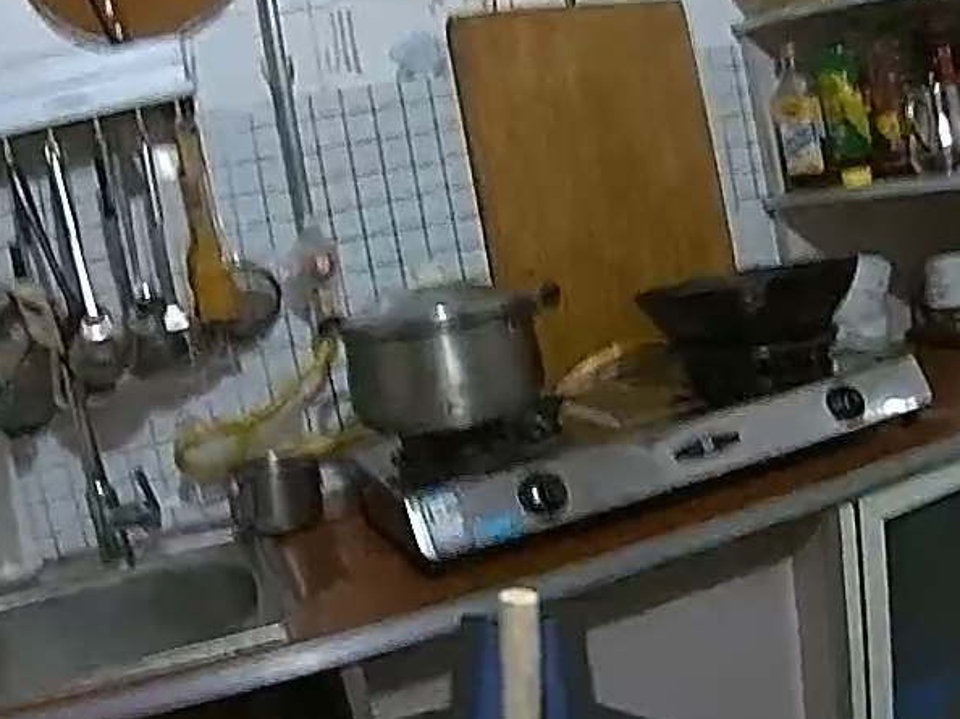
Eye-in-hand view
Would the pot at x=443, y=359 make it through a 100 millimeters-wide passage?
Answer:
nope
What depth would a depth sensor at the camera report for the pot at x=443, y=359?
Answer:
about 1170 millimeters
